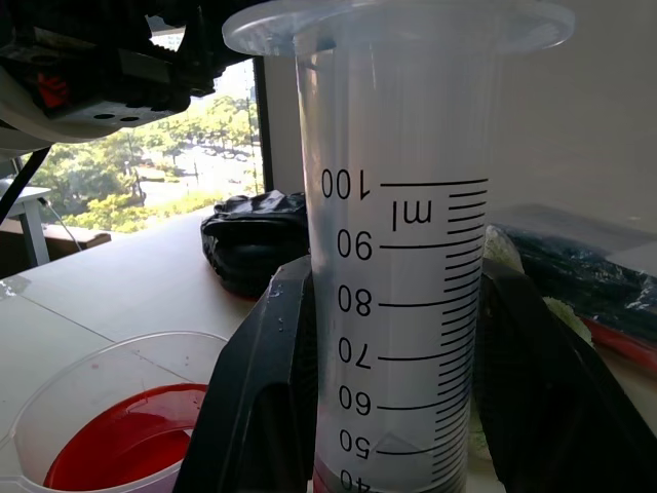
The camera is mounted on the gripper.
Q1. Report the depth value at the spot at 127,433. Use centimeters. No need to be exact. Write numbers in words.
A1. twenty-two centimetres

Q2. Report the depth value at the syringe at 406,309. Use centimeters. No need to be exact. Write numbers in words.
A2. seven centimetres

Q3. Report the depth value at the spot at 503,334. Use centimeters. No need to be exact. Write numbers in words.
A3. seven centimetres

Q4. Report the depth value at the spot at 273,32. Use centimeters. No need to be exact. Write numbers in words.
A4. seven centimetres

